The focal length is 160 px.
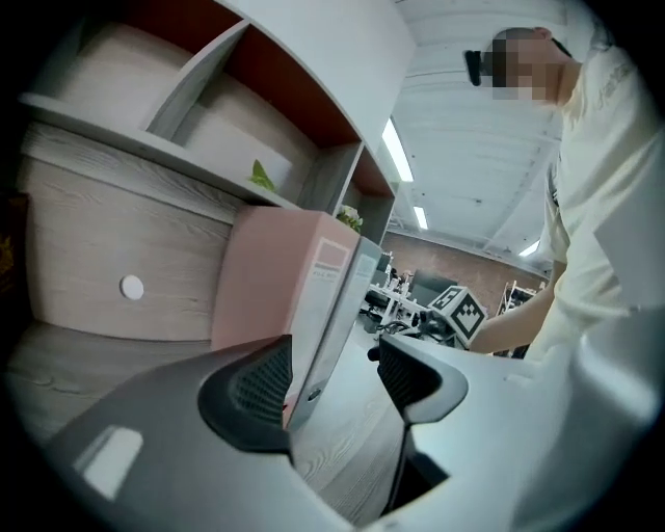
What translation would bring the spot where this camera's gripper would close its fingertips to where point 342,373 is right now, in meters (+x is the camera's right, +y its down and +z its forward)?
(0.014, 0.248, 0.267)

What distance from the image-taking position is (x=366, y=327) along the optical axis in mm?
2469

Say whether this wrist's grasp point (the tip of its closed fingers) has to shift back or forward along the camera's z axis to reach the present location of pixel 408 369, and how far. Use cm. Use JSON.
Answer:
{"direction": "back", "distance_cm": 4.8}

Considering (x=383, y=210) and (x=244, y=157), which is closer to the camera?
(x=244, y=157)

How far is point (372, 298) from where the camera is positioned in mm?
2868

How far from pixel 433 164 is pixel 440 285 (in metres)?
1.879

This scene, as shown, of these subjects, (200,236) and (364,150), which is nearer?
(200,236)

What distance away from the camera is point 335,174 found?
0.315 meters

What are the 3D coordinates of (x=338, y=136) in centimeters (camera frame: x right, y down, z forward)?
(0.8, -28.6, 29.7)

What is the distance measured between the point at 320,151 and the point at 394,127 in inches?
60.79

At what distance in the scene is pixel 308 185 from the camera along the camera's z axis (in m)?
0.365

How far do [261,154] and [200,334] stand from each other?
16.58 inches

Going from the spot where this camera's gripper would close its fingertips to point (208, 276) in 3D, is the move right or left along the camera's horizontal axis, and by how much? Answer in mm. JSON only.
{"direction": "left", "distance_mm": 268}

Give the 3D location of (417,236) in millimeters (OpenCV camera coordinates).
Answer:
(2759, -905, 4850)

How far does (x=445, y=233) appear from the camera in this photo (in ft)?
14.035

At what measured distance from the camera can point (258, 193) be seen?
181 millimetres

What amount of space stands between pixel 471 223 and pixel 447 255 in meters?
1.539

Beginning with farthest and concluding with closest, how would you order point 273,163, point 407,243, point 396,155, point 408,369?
point 407,243
point 396,155
point 273,163
point 408,369

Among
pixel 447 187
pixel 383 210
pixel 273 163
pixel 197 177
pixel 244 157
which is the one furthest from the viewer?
pixel 447 187

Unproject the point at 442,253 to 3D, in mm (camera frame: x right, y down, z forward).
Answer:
(3475, -337, 4491)

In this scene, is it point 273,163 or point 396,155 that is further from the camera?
point 396,155

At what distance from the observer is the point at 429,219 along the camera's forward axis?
13.000 ft

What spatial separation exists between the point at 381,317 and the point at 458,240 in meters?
3.671

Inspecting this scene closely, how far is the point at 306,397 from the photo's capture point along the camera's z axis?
18.5 cm

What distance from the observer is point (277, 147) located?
29.0 cm

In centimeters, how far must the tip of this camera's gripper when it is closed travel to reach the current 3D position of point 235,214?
29.5

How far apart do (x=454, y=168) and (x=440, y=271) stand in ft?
11.388
